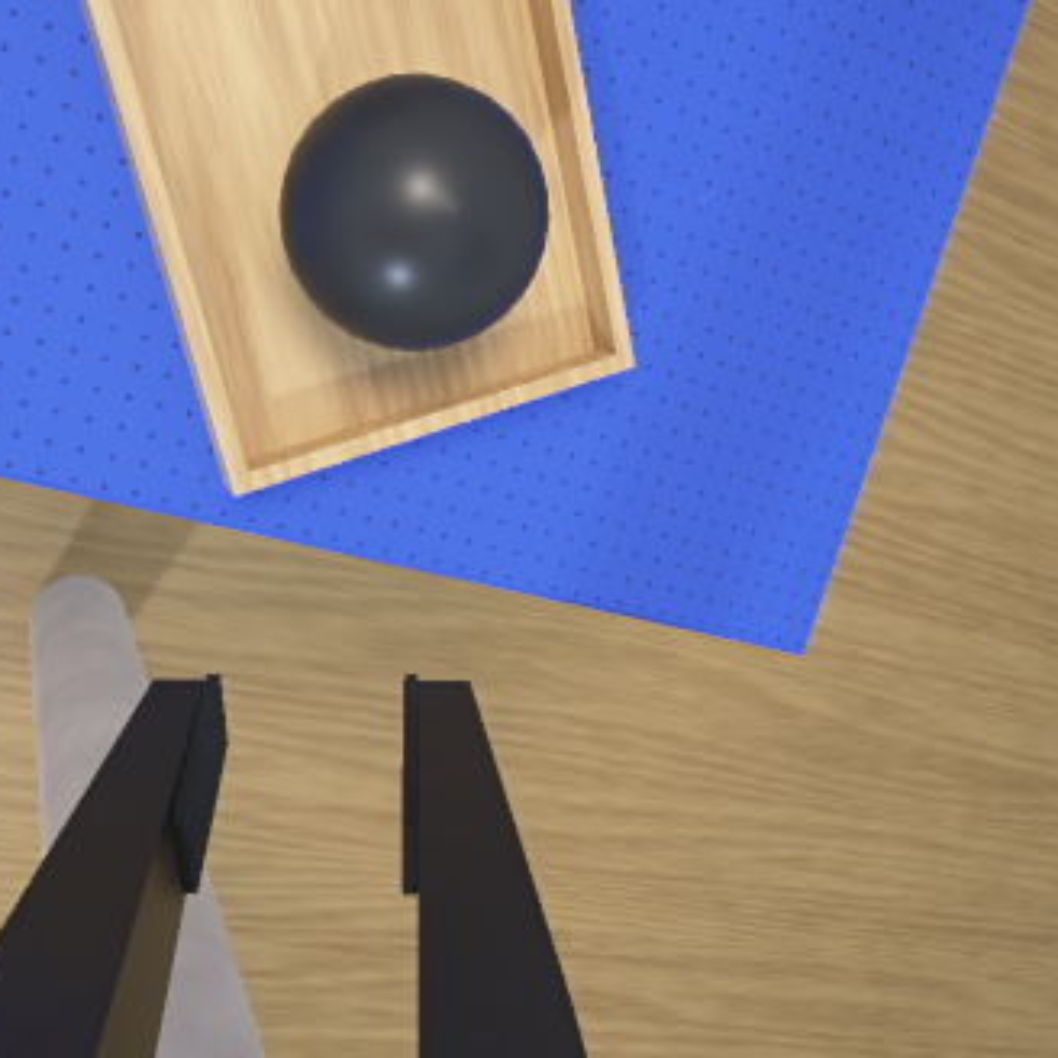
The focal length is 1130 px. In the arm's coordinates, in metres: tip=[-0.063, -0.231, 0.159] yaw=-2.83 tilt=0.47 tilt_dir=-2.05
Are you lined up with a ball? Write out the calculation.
Ball: pixel (414, 211)
Going straight down, the gripper lands at: (118, 403)
Gap right in the image ~ 0.060 m
Gap up in the image ~ 0.049 m
Image right, in the arm's axes = (cos(yaw), sin(yaw)) = (cos(-2.83), sin(-2.83)) = (-0.952, -0.307)
Image up, in the arm's axes = (-sin(yaw), cos(yaw)) = (0.307, -0.952)
Move = gap right * image right + gap up * image up = 0.060 * (-0.952, -0.307) + 0.049 * (0.307, -0.952) = (-0.042, -0.065) m
Target = tip + move = (-0.063, -0.231) + (-0.042, -0.065) = (-0.105, -0.296) m
Distance to move = sqrt((-0.042)**2 + (-0.065)**2) = 0.077 m
Lined up (within 0.02 m)? 0.077 >= 0.02, so no
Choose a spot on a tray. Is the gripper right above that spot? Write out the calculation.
Tray: pixel (237, 95)
Going straight down, the gripper lands at: (118, 403)
Gap right in the image ~ 0.034 m
Gap up in the image ~ 0.079 m
Image right, in the arm's axes = (cos(yaw), sin(yaw)) = (cos(-2.83), sin(-2.83)) = (-0.952, -0.307)
Image up, in the arm's axes = (-sin(yaw), cos(yaw)) = (0.307, -0.952)
Move = gap right * image right + gap up * image up = 0.034 * (-0.952, -0.307) + 0.079 * (0.307, -0.952) = (-0.008, -0.086) m
Target = tip + move = (-0.063, -0.231) + (-0.008, -0.086) = (-0.071, -0.317) m
Distance to move = sqrt((-0.008)**2 + (-0.086)**2) = 0.086 m
Lined up (within 0.02 m)? 0.086 >= 0.02, so no
